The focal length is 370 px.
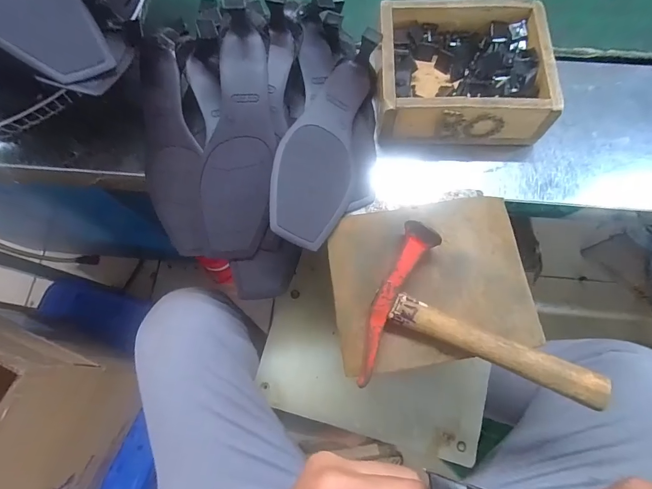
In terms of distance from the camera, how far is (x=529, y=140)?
41.2cm

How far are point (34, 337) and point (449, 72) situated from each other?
2.469 feet

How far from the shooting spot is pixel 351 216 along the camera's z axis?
36.8 centimetres

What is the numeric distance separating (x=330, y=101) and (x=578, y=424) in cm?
44.7

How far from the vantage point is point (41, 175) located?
84.6 centimetres

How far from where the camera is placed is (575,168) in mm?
412

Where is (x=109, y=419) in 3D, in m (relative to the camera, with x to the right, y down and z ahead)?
(-0.406, 0.328, 0.689)

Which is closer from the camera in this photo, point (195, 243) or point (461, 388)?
point (195, 243)

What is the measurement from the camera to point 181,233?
39.4 centimetres

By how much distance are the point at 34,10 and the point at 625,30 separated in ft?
2.24

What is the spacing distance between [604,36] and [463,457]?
0.57 metres

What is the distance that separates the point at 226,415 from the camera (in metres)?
0.41

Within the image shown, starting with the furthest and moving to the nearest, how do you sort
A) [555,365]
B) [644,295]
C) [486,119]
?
1. [644,295]
2. [486,119]
3. [555,365]

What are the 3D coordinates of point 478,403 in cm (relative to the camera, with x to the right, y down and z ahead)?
(18.7, 19.5, 44.6)

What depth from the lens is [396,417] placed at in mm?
455

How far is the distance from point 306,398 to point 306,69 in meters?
0.39

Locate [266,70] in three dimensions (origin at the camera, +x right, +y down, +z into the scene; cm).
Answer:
(-5.9, -17.4, 37.2)

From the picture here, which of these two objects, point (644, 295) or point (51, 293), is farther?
point (644, 295)

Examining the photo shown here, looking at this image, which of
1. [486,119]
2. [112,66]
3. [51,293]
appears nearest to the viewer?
[112,66]

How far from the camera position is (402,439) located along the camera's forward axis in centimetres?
44.6

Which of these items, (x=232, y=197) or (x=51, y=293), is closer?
(x=232, y=197)

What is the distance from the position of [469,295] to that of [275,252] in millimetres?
197

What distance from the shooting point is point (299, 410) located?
46.0 centimetres
